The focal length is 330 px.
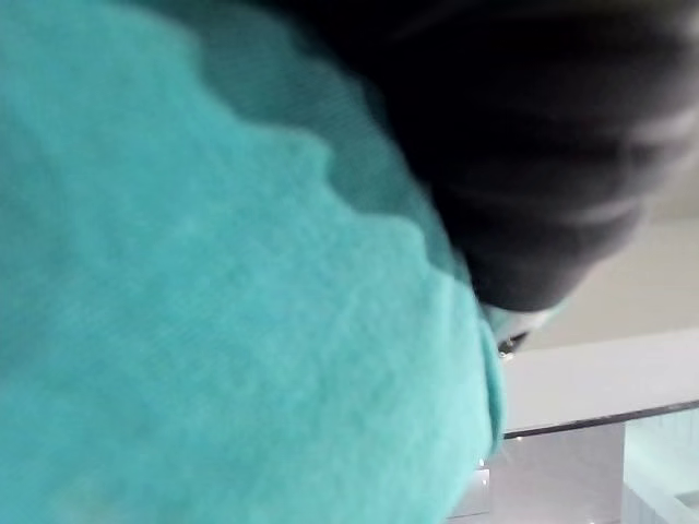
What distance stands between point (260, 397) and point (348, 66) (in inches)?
2.65

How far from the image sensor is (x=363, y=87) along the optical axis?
0.218 feet

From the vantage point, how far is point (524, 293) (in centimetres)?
8.5

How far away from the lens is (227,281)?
60 millimetres

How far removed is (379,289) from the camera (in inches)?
2.73

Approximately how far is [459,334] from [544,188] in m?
0.037

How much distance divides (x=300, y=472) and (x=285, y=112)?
0.070 metres

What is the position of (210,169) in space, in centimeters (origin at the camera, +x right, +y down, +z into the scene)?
(-2.6, -1.8, 5.7)

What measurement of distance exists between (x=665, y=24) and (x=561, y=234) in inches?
1.51

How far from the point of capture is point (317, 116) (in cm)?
6.2

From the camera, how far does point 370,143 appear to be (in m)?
0.067

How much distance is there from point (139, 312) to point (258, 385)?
0.080 feet

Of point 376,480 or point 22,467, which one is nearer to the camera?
point 22,467

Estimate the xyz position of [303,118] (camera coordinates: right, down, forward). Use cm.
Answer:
(-1.1, -2.9, 6.2)

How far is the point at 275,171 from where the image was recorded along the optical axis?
0.061 metres

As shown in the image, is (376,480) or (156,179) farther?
(376,480)

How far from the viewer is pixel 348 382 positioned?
0.230 feet

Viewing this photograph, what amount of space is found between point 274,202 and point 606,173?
0.060 metres

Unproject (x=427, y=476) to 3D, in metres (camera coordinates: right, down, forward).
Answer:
(0.017, 0.051, 0.082)

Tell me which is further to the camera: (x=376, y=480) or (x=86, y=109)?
(x=376, y=480)

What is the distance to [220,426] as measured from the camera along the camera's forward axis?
0.200ft
